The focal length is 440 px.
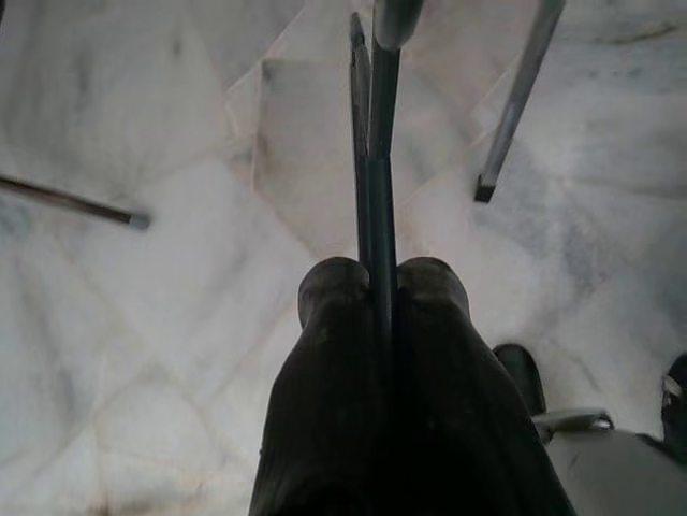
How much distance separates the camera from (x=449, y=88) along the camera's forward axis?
64.5 cm

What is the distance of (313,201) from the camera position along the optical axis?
66.5 cm

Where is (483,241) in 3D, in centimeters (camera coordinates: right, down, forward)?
(19.5, -2.4, 62.6)

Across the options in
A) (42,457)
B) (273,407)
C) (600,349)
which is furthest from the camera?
(42,457)

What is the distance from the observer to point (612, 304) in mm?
601

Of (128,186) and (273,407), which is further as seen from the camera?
(128,186)

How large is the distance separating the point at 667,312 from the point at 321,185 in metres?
0.515

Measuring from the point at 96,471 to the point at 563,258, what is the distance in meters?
0.781

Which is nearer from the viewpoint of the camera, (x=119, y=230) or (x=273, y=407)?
(x=273, y=407)

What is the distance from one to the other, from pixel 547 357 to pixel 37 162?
3.034ft

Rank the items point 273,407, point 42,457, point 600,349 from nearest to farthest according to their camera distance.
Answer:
point 273,407
point 600,349
point 42,457

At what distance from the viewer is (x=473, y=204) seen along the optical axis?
63.1cm

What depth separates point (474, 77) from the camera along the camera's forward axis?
25.25 inches

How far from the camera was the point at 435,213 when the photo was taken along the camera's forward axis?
63.7 cm

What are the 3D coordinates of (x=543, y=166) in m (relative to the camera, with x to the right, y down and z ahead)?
(0.281, -0.132, 0.623)

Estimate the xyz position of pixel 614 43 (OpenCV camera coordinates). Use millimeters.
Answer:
(383, -308, 623)

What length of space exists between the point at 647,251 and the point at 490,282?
0.218 meters

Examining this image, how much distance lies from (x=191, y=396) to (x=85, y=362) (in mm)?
201

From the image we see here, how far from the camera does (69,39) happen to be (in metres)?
0.820

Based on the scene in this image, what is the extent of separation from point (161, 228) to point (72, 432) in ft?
1.214

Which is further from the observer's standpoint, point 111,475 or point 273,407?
point 111,475

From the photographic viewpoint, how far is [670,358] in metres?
0.589

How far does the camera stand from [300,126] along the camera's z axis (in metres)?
0.674
